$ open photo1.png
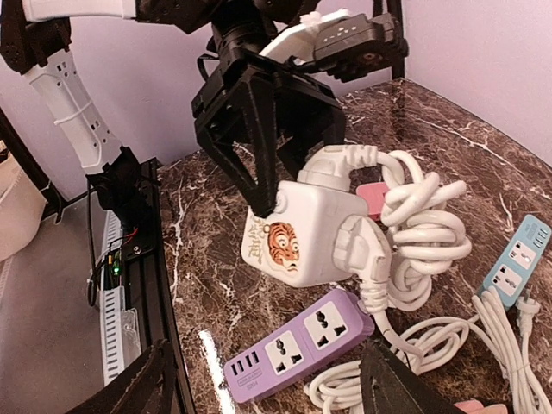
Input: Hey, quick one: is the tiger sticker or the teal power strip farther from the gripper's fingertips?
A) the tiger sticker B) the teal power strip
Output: B
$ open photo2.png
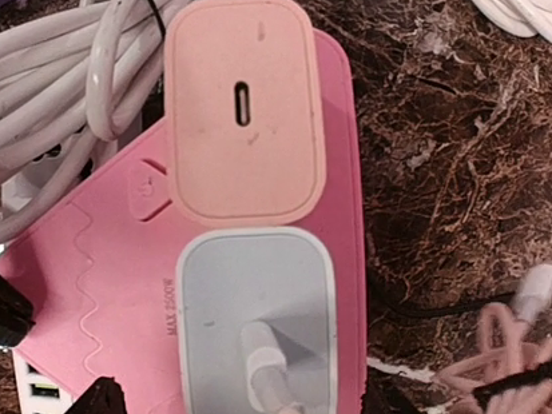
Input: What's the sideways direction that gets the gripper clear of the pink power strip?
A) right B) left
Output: A
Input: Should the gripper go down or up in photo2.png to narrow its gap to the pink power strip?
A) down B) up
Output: B
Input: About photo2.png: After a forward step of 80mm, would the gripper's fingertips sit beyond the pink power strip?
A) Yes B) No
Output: A
